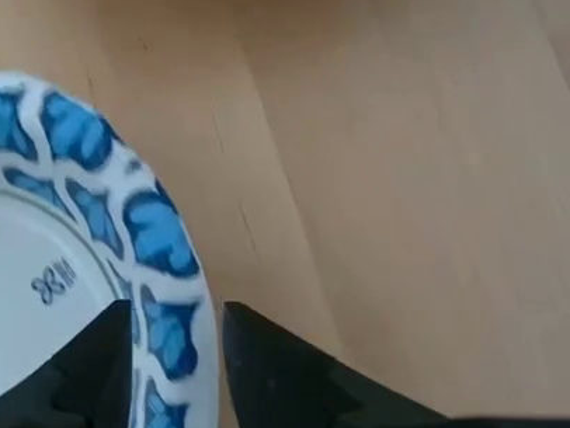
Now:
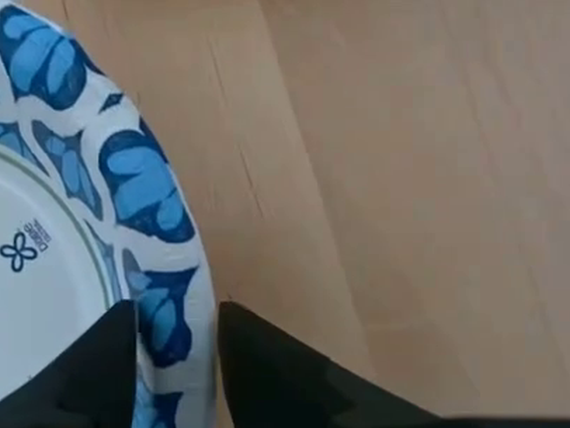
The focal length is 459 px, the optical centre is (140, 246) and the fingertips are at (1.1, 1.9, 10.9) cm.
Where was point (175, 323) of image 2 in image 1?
[184, 345]
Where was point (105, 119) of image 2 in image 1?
[128, 180]
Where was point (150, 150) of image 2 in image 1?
[164, 205]
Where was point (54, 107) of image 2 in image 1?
[85, 169]
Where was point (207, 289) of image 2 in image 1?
[210, 317]
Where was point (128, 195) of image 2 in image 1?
[145, 240]
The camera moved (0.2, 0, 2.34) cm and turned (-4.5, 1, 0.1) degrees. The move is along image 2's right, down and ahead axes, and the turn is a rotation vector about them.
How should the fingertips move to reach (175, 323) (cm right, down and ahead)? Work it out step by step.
Match in image 1: (184, 345)
Lens distortion: small
Corrected for the turn = (184, 345) rotated by (4.5, -1, -0.1) degrees = (176, 308)
Shift in y = 308 - 323 = -15 px
Pixels from centre = 308 - 246 = 62 px
Depth = (focal length * move down - pixels from centre * move ahead) / shift = (459 * 0 - 62 * 2.34) / (-15) = (0 - 145.08) / (-15) = -145.08 / (-15) = 9.7 cm
Right of the camera = (x - centre x) * depth / focal length = (175 - 140) * 9.7 / 459 = 0.7 cm
Down from the camera = (y - centre y) * depth / focal length = (323 - 246) * 9.7 / 459 = 1.6 cm
From the fingertips = (right, down, depth) - fingertips = (0.7, 1.6, 9.7) - (1.1, 1.9, 10.9) = (-0.4, -0.3, -1.2) cm
Between the fingers? yes
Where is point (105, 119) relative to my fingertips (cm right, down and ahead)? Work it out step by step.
Match in image 1: (128, 180)
Lens distortion: small
Corrected for the turn = (128, 180) rotated by (4.5, -1, -0.1) degrees = (120, 143)
Shift in y = 143 - 119 = 24 px
Pixels from centre = 143 - 246 = -103 px
Depth = (focal length * move down - pixels from centre * move ahead) / shift = (459 * 0 - (-103) * 2.34) / 24 = (0 - (-241.02)) / 24 = 241.02 / 24 = 10.0 cm
Right of the camera = (x - centre x) * depth / focal length = (105 - 140) * 10.0 / 459 = -0.8 cm
Down from the camera = (y - centre y) * depth / focal length = (119 - 246) * 10.0 / 459 = -2.8 cm
From the fingertips = (right, down, depth) - fingertips = (-0.8, -2.8, 10.0) - (1.1, 1.9, 10.9) = (-1.9, -4.7, -0.9) cm
Between the fingers? no
